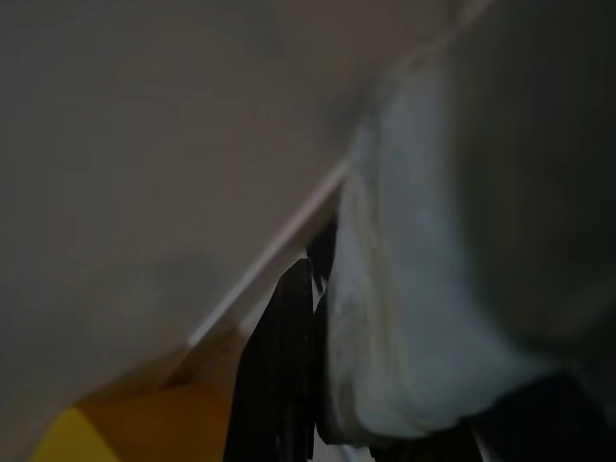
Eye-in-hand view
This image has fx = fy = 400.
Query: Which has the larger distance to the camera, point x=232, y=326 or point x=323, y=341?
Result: Checking point x=232, y=326 against point x=323, y=341, the farther from the camera turns out to be point x=232, y=326.
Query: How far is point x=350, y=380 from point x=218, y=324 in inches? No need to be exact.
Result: The real-world distance between point x=350, y=380 and point x=218, y=324 is approximately 28 inches.
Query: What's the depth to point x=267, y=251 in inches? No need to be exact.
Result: From the viewpoint of this photo, point x=267, y=251 is 27 inches away.
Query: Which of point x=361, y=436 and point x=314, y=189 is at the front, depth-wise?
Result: For point x=361, y=436 versus point x=314, y=189, closer to the camera is point x=361, y=436.
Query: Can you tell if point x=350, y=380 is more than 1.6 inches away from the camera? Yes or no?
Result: Yes.
